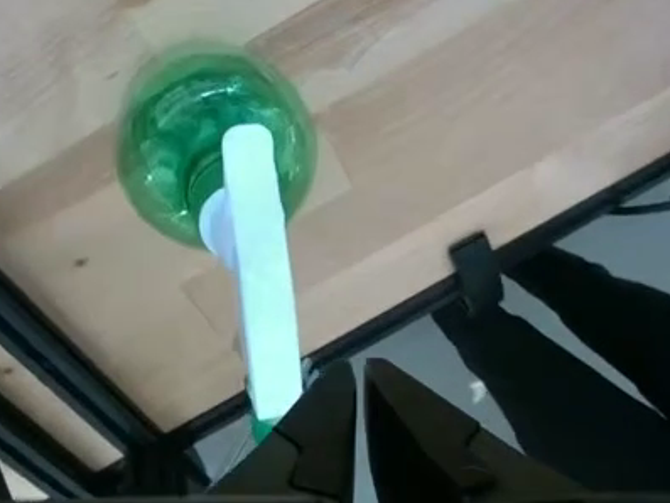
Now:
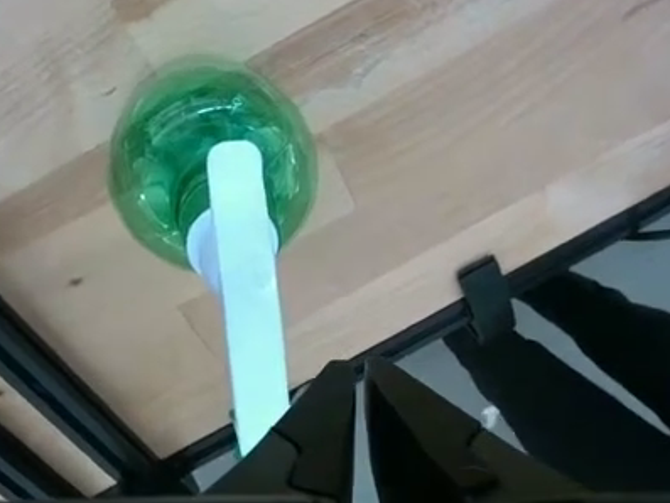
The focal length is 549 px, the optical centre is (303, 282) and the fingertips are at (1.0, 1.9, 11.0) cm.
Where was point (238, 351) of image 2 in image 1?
[253, 327]
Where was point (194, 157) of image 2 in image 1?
[199, 140]
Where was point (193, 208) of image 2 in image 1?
[202, 189]
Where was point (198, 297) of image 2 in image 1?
[201, 275]
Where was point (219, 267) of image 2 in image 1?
[236, 247]
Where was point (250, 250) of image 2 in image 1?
[264, 231]
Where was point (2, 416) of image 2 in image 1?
[11, 393]
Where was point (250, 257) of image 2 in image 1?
[264, 237]
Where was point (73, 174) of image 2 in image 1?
[76, 157]
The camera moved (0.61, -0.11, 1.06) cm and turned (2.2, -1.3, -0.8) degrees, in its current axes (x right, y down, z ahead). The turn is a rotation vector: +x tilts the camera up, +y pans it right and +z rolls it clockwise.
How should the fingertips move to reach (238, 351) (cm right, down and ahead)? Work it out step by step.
In image 1: (253, 327)
Lens distortion: small
Corrected for the turn = (253, 327) rotated by (-2.2, 1.3, 0.8) degrees = (265, 348)
Shift in x = 265 - 238 = 27 px
Pixels from centre = 265 - 303 = -38 px
Depth = (focal length · move right - pixels from centre · move ahead) / shift = (549 · 0.61 - (-38) · 1.06) / 27 = (334.89 - (-40.28)) / 27 = 375.17 / 27 = 13.9 cm
Right of the camera = (x - centre x) · depth / focal length = (238 - 303) · 13.9 / 549 = -1.6 cm
Down from the camera = (y - centre y) · depth / focal length = (351 - 282) · 13.9 / 549 = 1.7 cm
Offset = (right, down, depth) - fingertips = (-1.6, 1.7, 13.9) - (1.0, 1.9, 11.0) = (-2.6, -0.2, 2.9) cm
Between the fingers? no
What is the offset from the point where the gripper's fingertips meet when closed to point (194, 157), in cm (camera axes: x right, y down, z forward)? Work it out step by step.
In image 1: (199, 140)
Lens distortion: small
Corrected for the turn = (199, 140) rotated by (-2.2, 1.3, 0.8) degrees = (215, 161)
Shift in x = 215 - 194 = 21 px
Pixels from centre = 215 - 303 = -88 px
Depth = (focal length · move right - pixels from centre · move ahead) / shift = (549 · 0.61 - (-88) · 1.06) / 21 = (334.89 - (-93.28)) / 21 = 428.17 / 21 = 20.4 cm
Right of the camera = (x - centre x) · depth / focal length = (194 - 303) · 20.4 / 549 = -4.1 cm
Down from the camera = (y - centre y) · depth / focal length = (157 - 282) · 20.4 / 549 = -4.6 cm
Offset = (right, down, depth) - fingertips = (-4.1, -4.6, 20.4) - (1.0, 1.9, 11.0) = (-5.1, -6.5, 9.4) cm
Between the fingers? no
